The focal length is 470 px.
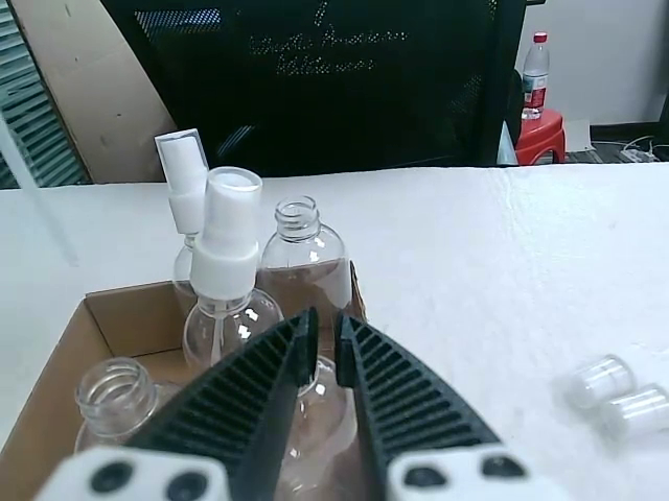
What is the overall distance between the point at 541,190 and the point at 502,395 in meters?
0.242

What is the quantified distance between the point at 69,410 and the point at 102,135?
57.04 inches

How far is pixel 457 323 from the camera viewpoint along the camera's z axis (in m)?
0.316

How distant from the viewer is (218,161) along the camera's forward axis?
0.721m

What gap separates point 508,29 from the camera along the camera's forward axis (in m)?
0.531

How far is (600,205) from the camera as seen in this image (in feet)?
1.362

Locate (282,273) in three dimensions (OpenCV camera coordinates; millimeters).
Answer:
(-29, 11, 223)

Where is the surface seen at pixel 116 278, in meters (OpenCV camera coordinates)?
(-0.187, 0.022, 0.391)

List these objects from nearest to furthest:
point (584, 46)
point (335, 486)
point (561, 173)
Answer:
1. point (335, 486)
2. point (561, 173)
3. point (584, 46)

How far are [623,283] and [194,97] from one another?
570 millimetres

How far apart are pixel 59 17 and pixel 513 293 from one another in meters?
1.412

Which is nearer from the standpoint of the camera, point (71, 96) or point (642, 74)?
point (71, 96)

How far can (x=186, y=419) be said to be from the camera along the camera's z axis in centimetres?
9.3

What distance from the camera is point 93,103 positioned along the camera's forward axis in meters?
1.432

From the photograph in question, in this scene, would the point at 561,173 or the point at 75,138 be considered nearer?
the point at 561,173

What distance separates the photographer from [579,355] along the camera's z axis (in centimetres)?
28.7

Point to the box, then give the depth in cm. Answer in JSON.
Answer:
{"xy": [63, 346], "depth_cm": 25.3}

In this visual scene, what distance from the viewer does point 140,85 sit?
5.515 ft
